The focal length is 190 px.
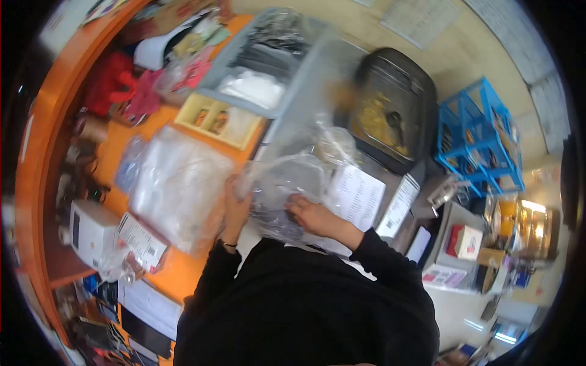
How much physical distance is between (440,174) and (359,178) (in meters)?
0.410

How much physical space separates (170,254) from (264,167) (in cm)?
40.1

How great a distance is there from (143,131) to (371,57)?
2.832ft

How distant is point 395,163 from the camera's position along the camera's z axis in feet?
1.760

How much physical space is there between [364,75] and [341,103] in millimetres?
176

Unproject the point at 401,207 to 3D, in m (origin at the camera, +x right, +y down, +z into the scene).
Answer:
(0.369, 0.083, 0.536)

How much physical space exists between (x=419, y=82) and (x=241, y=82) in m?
0.620

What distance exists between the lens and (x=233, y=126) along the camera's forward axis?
471mm

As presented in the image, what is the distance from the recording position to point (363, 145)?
540 millimetres

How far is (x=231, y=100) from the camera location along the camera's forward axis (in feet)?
1.508

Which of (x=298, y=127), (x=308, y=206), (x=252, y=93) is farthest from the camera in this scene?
(x=298, y=127)

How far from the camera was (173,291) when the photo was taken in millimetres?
431

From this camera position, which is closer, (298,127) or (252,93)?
(252,93)

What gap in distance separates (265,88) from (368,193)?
1.403 feet

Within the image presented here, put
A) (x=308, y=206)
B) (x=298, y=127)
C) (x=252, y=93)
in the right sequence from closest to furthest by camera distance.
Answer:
(x=308, y=206) → (x=252, y=93) → (x=298, y=127)

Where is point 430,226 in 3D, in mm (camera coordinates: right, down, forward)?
(505, 161, 521)

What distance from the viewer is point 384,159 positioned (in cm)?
54.2

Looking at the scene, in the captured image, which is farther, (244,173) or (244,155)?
(244,155)

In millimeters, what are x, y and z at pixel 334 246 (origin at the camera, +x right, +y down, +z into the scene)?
(131, 185, 508)

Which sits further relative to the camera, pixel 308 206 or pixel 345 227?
pixel 308 206

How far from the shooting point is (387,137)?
1.779 ft

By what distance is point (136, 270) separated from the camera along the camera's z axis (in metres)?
0.383

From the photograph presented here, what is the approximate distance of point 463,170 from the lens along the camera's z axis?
0.543 m
